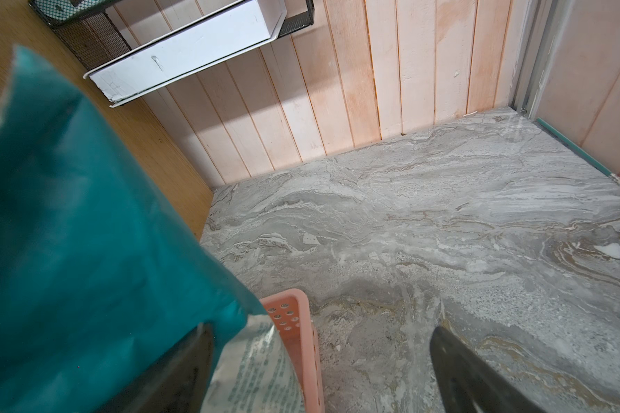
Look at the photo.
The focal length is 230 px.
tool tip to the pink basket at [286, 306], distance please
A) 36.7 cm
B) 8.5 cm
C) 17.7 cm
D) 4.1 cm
C)
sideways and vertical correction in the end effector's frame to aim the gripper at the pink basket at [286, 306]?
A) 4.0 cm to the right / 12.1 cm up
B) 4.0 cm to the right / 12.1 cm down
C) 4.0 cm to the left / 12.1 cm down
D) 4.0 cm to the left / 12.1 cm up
C)
